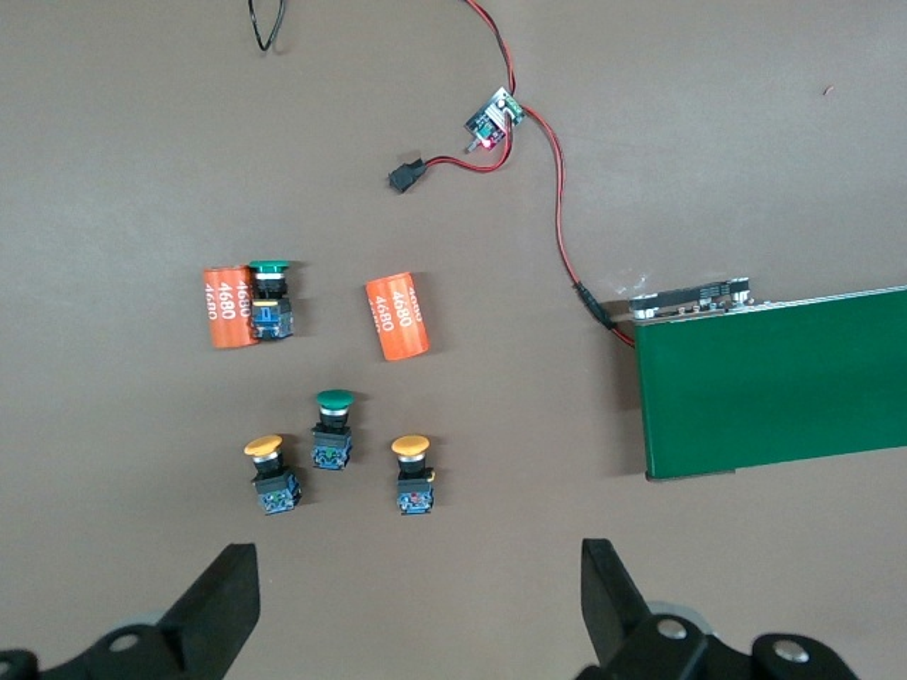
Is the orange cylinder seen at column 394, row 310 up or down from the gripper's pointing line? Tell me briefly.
Go up.
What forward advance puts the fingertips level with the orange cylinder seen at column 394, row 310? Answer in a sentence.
The forward distance from the fingertips along the approach axis to the orange cylinder seen at column 394, row 310 is 37.1 centimeters.
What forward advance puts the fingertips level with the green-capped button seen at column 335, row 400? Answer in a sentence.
The forward distance from the fingertips along the approach axis to the green-capped button seen at column 335, row 400 is 39.7 centimeters.
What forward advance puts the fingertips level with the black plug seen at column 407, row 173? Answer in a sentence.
The forward distance from the fingertips along the approach axis to the black plug seen at column 407, row 173 is 39.3 centimeters.
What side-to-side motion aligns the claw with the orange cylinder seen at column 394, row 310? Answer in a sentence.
The TCP must translate sideways to align with the orange cylinder seen at column 394, row 310, by 5.1 centimeters to the left.
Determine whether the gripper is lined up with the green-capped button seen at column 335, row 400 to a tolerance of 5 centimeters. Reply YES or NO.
NO.
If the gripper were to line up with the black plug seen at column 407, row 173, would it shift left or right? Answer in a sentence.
To bring the tool in line with the black plug seen at column 407, row 173, nudge it left.
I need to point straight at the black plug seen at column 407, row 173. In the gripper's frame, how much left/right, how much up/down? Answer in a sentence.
Move the gripper 4.0 centimeters to the left and 19.8 centimeters up.
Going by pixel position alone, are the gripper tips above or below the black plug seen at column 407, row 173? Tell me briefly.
The gripper tips appear below the black plug seen at column 407, row 173 in the frame.
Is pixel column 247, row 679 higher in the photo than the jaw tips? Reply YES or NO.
NO.
